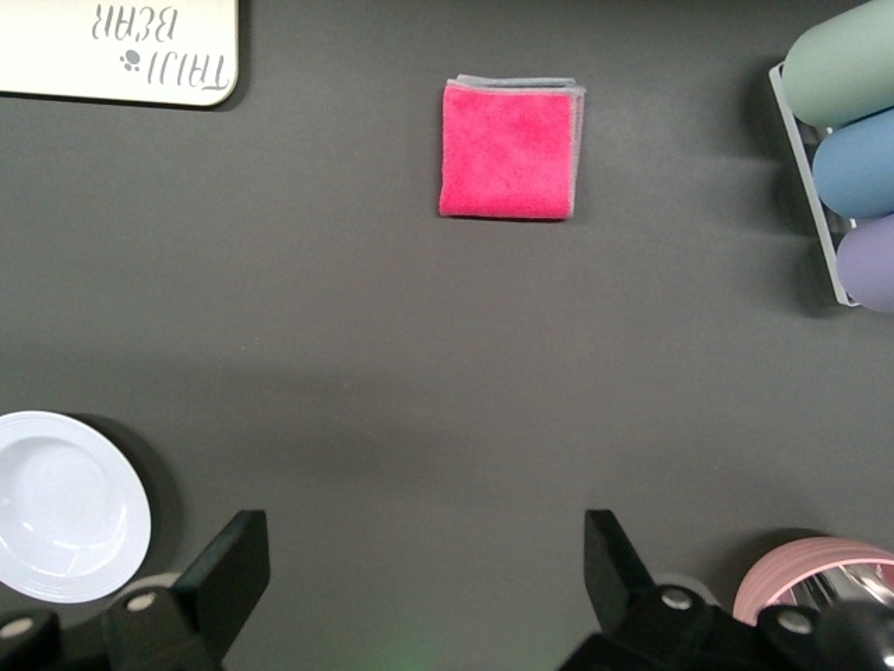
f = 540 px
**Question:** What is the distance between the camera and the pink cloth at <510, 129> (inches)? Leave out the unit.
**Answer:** 18.7

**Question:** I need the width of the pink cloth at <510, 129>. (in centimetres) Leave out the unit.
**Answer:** 12.0

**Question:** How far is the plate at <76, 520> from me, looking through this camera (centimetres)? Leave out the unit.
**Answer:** 59.2

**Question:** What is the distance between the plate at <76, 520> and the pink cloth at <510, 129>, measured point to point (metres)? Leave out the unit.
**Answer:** 0.618

